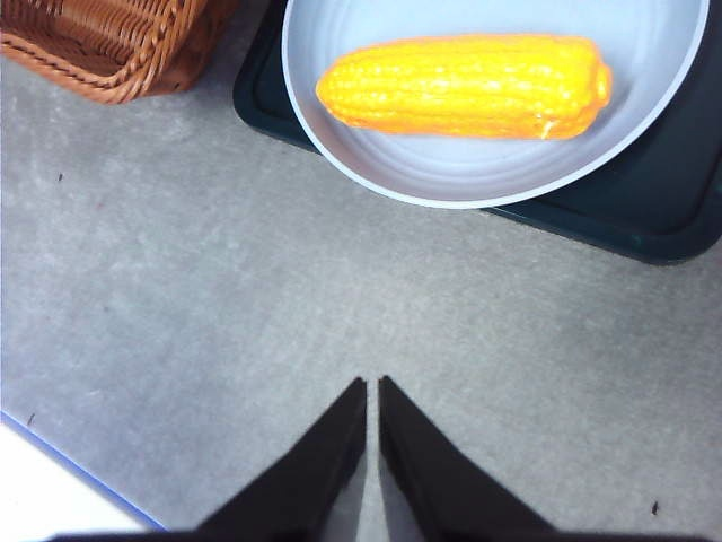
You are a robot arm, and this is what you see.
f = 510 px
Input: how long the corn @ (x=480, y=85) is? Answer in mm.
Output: 133 mm
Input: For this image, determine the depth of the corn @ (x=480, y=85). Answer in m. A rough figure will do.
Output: 0.22 m
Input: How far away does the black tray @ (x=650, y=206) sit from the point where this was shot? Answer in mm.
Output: 230 mm
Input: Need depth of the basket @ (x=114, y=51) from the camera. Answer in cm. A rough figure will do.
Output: 34 cm
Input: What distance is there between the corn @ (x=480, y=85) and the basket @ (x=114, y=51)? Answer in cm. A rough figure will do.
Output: 26 cm
